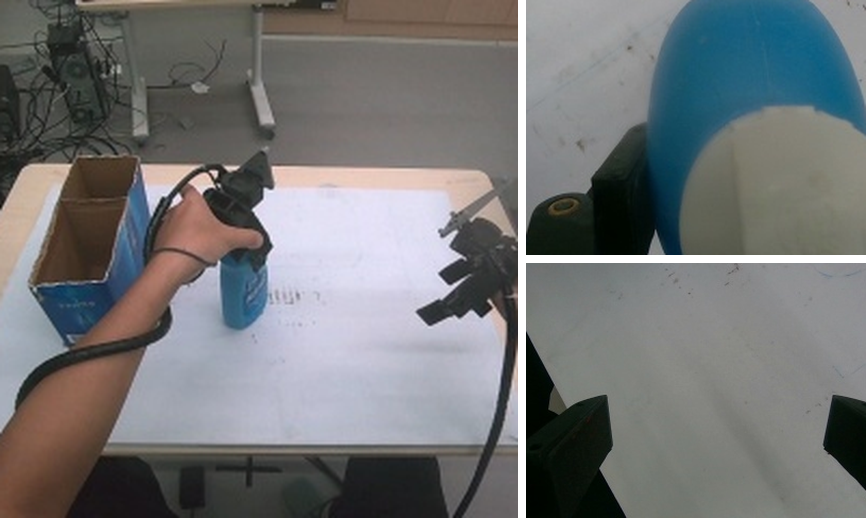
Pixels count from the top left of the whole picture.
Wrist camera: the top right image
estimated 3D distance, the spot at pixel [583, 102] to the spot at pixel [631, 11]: 72 millimeters
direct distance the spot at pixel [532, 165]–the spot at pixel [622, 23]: 119 millimeters
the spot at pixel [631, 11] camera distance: 229 millimeters
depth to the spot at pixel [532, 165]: 240 millimeters
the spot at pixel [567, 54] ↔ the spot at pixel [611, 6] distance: 46 millimeters
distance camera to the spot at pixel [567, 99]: 235 millimeters
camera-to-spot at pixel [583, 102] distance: 235 millimeters
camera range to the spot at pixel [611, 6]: 229 millimeters
